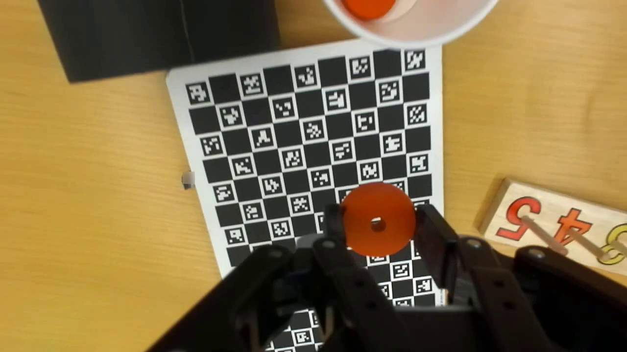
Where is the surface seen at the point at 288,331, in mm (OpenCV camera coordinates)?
(-25, 149, 349)

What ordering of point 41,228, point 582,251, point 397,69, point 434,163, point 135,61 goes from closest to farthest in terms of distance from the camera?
point 135,61, point 397,69, point 434,163, point 582,251, point 41,228

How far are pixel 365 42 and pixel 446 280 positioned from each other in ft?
0.598

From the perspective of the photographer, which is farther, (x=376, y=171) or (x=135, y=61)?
(x=376, y=171)

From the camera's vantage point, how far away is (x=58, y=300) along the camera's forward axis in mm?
366

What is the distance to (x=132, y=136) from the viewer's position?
298mm

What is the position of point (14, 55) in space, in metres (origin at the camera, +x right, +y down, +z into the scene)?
(-0.234, -0.096, 0.280)

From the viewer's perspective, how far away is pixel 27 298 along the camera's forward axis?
1.203 ft

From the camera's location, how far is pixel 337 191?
0.973 ft

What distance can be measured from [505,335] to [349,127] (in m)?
0.215

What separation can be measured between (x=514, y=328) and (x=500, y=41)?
0.244 meters

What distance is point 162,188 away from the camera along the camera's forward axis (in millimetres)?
315

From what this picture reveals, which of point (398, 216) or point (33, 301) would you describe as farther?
point (33, 301)

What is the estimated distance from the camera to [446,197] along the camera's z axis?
309mm

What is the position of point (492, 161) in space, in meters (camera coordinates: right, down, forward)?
(0.146, -0.014, 0.296)

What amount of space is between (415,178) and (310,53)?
0.130m

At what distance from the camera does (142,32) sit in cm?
15.7

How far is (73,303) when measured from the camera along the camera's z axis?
36.7 centimetres

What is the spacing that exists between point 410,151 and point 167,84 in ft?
0.629

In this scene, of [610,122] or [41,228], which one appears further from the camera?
[41,228]

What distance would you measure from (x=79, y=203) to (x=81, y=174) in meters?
0.030

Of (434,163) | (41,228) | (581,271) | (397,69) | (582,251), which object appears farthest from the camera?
(41,228)

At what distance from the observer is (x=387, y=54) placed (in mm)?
259
